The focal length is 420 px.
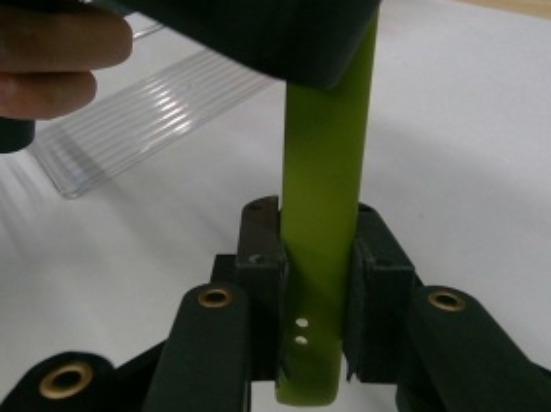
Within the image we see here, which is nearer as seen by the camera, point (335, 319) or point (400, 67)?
point (335, 319)

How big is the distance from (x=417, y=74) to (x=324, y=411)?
0.234 meters

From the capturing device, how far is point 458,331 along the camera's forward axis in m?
0.063

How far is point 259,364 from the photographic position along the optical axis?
0.256 feet

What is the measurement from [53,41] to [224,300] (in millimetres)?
106

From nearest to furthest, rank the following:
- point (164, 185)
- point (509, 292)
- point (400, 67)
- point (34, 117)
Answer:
1. point (34, 117)
2. point (509, 292)
3. point (164, 185)
4. point (400, 67)

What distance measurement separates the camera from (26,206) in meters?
0.252

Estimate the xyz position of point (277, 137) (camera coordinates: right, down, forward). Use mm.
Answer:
(1, -44, 267)

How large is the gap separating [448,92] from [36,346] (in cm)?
27.4

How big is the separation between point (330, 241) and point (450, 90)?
0.771 ft

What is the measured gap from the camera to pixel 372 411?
149 millimetres

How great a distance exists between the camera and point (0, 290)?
20.9cm

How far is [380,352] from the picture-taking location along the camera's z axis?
78 mm

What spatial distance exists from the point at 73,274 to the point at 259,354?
16.6 centimetres

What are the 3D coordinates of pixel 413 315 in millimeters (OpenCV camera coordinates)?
(22, 18, 69)

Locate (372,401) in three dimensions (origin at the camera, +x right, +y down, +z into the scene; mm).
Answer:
(35, 70, 152)

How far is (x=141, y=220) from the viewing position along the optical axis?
0.756ft

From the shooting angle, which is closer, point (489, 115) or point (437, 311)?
point (437, 311)

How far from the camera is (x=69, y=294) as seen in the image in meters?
0.201

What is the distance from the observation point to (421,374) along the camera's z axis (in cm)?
6.7

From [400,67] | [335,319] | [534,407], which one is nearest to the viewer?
[534,407]

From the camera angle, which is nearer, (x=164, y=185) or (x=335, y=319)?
(x=335, y=319)
